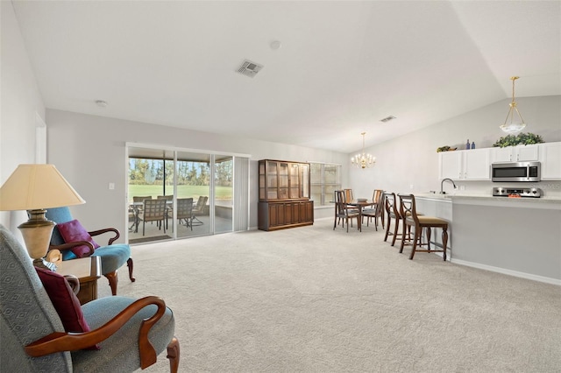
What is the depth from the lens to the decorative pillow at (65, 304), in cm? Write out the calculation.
Opposite edges: (47, 269), (79, 333)
Real size across the view ≈ 30.8 cm
Size in the image = √((79 − 47)² + (333 − 269)²) = 72 px
Focal length ≈ 250 px
Depth = focal length × real size / size in the image = 250 × 30.8 / 72 = 106.9 cm
